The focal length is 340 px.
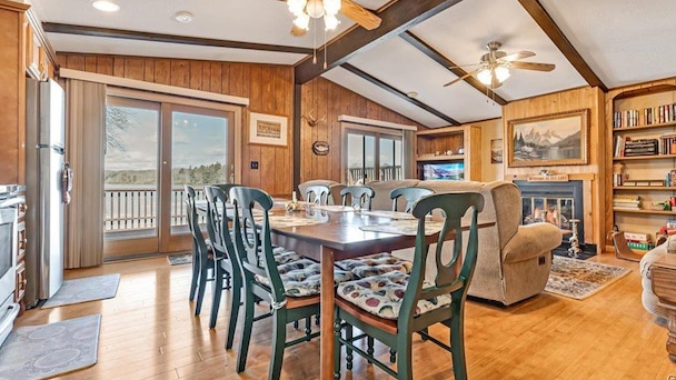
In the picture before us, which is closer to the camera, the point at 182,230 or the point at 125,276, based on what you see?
the point at 125,276

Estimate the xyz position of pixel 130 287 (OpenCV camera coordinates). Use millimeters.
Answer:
(-1921, 902, 3202)

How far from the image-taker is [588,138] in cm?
496

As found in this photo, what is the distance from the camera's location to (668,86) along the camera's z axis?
454 cm

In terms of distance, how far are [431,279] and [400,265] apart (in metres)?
1.18

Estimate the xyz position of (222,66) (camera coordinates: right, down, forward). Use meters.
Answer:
(-1.65, -1.78, 4.94)

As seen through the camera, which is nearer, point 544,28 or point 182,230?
point 544,28

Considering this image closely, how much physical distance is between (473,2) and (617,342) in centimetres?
337

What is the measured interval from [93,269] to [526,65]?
5.42 meters

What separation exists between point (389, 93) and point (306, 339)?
5.53m

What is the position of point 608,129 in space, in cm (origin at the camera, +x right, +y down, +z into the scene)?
(408, -91, 505)

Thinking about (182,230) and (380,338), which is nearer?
(380,338)

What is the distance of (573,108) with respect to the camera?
16.8ft

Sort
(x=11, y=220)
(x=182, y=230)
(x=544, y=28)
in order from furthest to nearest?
(x=182, y=230) → (x=544, y=28) → (x=11, y=220)

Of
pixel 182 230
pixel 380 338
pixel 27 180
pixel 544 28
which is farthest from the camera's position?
pixel 182 230

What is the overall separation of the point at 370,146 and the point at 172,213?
3831 mm

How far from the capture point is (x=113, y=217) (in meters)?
5.37

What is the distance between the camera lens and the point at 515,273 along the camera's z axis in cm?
262

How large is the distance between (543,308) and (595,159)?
3.43m

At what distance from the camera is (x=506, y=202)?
2.49 m

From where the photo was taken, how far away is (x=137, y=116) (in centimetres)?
441

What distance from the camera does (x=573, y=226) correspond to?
490cm

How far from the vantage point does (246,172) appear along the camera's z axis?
5.16 metres
